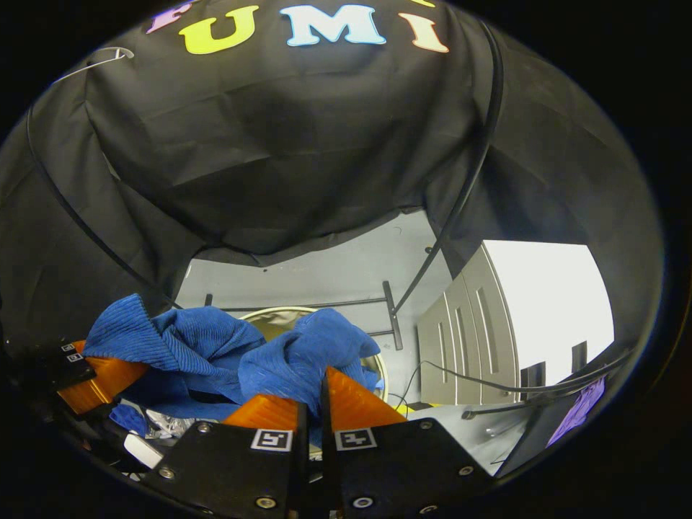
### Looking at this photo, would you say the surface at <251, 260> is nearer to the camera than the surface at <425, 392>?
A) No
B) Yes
A

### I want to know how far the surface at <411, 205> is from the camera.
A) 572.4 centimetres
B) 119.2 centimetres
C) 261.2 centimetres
B

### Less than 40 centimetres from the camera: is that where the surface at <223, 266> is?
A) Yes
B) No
B

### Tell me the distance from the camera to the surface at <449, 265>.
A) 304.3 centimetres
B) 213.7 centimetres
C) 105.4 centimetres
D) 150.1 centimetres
C

